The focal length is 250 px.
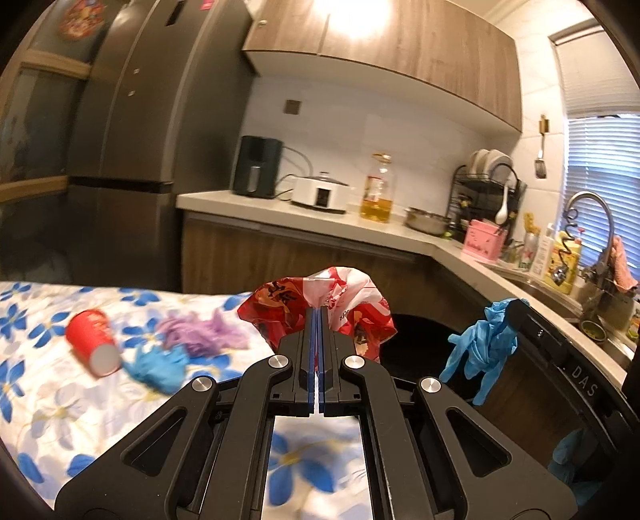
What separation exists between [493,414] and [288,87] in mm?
1675

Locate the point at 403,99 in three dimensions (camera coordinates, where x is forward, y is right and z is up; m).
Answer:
(1.139, 0.495, 0.900)

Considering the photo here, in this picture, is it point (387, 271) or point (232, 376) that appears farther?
point (387, 271)

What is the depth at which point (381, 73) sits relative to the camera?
2.927 ft

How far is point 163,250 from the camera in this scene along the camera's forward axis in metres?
0.773

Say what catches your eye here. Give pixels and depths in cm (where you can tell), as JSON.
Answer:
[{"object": "red paper cup", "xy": [92, 340]}, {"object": "purple glove", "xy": [204, 332], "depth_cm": 31.5}, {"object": "flowered desk", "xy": [48, 400]}, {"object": "crumpled red-and-white plastic bag", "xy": [347, 297], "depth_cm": 13.7}]

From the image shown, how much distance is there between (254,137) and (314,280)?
1120mm

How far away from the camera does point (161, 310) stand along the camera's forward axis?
38.6cm

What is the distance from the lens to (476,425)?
4.6cm

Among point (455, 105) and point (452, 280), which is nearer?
point (452, 280)

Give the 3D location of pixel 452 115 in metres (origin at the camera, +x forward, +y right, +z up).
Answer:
(1.119, 0.805, 0.833)

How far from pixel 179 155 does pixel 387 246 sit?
82.5cm

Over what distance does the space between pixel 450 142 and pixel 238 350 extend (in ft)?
5.113

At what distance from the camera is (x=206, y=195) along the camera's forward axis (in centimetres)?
89.2

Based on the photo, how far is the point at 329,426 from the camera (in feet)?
0.800

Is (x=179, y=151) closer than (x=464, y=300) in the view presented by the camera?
No

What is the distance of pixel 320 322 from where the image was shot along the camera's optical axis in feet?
0.362

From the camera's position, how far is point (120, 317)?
31.1cm
